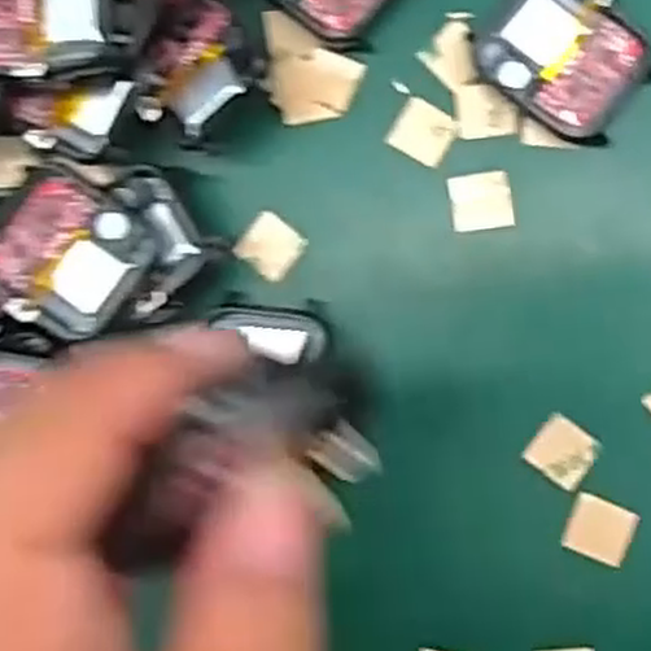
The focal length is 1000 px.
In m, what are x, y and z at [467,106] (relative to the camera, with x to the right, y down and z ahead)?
(0.040, -0.061, 0.273)

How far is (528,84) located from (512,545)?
12.5cm

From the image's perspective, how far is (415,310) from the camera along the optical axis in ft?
0.916

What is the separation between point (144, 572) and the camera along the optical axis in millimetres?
167

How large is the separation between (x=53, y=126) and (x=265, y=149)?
0.058 meters

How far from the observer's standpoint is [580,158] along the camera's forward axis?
0.878ft

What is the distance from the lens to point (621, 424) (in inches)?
10.57

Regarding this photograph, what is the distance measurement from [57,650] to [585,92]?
0.190 m

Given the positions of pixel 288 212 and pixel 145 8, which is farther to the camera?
pixel 288 212

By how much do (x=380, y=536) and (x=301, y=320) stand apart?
6.3 centimetres

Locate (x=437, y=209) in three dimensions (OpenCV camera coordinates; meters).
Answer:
(0.032, -0.033, 0.277)

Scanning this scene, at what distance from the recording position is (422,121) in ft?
0.906

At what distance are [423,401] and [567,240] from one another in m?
0.060

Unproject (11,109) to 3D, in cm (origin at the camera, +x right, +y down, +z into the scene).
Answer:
(-8.7, -6.0, 28.0)

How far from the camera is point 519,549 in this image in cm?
27.5

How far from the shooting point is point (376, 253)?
28.1 centimetres

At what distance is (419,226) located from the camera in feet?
0.912

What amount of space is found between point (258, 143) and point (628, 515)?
0.145 m

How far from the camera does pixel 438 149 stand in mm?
275
